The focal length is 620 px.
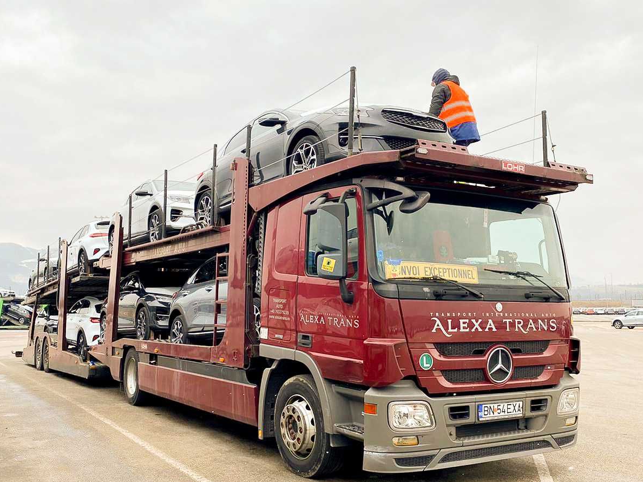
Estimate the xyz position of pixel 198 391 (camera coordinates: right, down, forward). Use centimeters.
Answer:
(-140, 172, 700)

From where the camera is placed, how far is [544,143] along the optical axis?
559 centimetres

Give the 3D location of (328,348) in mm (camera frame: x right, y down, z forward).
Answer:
(57, 836, 4786)

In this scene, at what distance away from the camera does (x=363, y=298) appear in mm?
4482

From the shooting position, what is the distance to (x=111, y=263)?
1061 centimetres

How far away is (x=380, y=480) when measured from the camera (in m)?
5.19

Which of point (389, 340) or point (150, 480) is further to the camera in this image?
point (150, 480)

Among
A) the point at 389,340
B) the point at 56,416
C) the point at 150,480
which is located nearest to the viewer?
the point at 389,340

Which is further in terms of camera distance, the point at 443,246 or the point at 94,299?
the point at 94,299

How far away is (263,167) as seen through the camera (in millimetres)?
6917

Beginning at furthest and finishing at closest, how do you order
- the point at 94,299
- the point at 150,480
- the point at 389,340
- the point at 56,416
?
the point at 94,299
the point at 56,416
the point at 150,480
the point at 389,340

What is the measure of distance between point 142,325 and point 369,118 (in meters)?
5.51

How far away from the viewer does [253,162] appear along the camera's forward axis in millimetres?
7064

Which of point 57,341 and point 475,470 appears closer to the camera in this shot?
point 475,470

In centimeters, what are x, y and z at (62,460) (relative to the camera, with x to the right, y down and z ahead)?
(-248, 210, 585)

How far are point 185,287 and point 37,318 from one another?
10730mm

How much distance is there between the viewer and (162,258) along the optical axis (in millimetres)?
8850

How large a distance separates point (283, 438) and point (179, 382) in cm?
259

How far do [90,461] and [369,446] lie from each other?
3.04m

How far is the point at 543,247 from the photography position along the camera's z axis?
525 centimetres

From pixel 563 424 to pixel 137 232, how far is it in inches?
286

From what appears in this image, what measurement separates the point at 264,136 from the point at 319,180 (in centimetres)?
213

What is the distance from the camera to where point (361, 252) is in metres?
4.57
